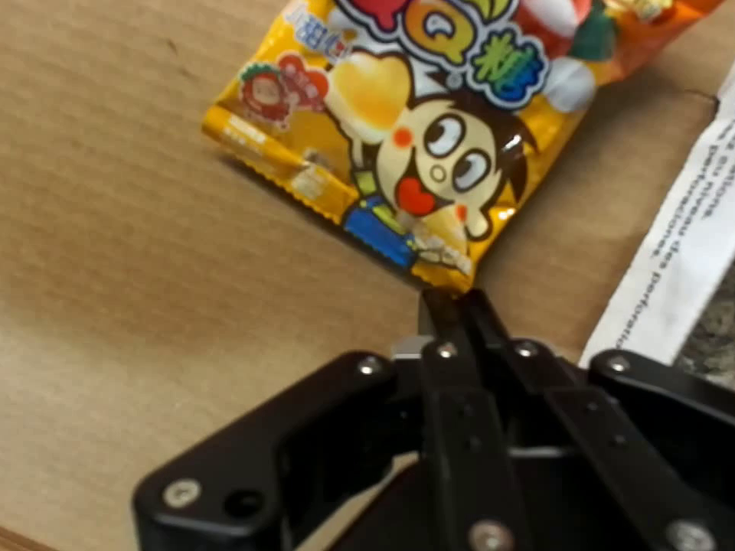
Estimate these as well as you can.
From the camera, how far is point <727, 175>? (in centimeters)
14.5
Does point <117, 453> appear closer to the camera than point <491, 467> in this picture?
No.
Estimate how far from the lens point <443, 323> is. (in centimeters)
14.6
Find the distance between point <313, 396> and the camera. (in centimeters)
10.9
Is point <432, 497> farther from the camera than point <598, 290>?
No.
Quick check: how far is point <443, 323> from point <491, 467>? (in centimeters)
6.3
